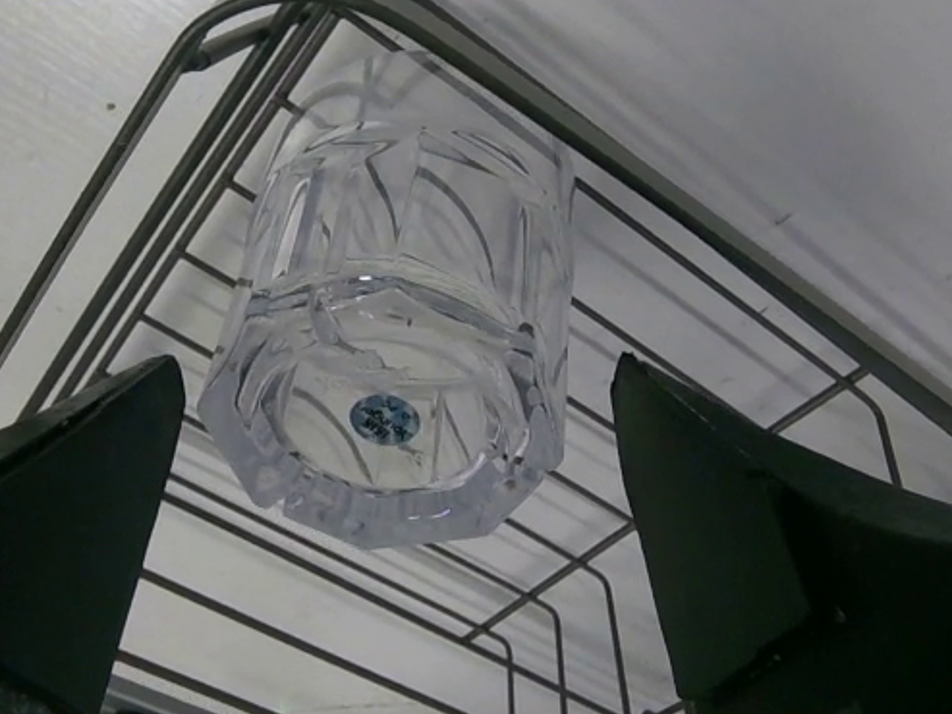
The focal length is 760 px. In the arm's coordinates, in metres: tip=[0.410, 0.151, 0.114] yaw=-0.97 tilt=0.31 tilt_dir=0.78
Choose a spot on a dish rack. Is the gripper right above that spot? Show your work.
Dish rack: pixel (275, 631)
Going straight down, the gripper lands at: (393, 373)
Gap right in the picture ≈ -0.076 m
Gap up in the picture ≈ -0.257 m
Picture right, in the arm's axes = (cos(yaw), sin(yaw)) = (cos(-0.97), sin(-0.97)) = (0.565, -0.825)
Picture up, in the arm's axes = (-sin(yaw), cos(yaw)) = (0.825, 0.565)
Move = gap right * picture right + gap up * picture up = -0.076 * (0.565, -0.825) + (-0.257) * (0.825, 0.565) = (-0.255, -0.083) m
Goal = tip + move = (0.410, 0.151) + (-0.255, -0.083) = (0.155, 0.068) m
Distance to move = sqrt((-0.255)^2 + (-0.083)^2) = 0.268 m
Lined up (within 0.02 m)? 0.268 >= 0.02, so no
